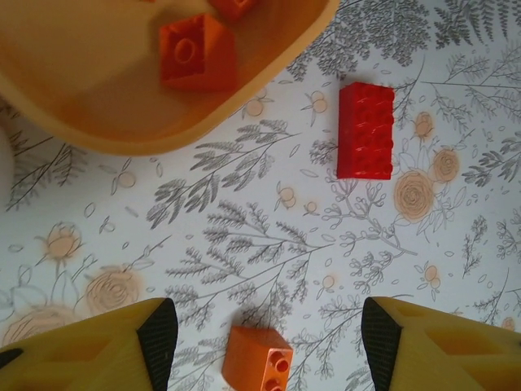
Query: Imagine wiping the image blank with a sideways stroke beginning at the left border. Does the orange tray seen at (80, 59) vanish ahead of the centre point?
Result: yes
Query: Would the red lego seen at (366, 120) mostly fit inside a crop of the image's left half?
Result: no
